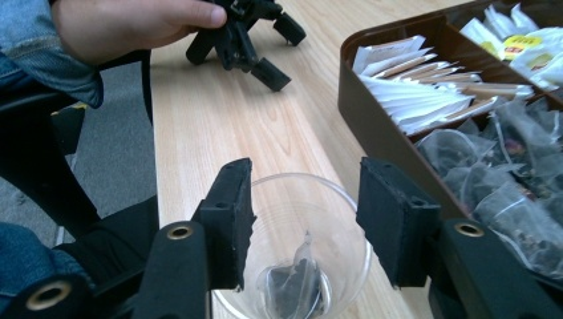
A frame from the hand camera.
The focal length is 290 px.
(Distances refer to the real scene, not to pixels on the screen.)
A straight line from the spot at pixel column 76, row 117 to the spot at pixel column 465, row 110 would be 160.0 centimetres long.
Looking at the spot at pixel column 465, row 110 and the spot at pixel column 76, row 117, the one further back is the spot at pixel column 76, row 117.
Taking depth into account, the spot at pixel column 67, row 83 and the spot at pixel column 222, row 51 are 18.0 centimetres apart.
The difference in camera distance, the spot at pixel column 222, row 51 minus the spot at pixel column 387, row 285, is 9.9 centimetres.
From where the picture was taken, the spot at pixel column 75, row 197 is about 43.4 centimetres away.
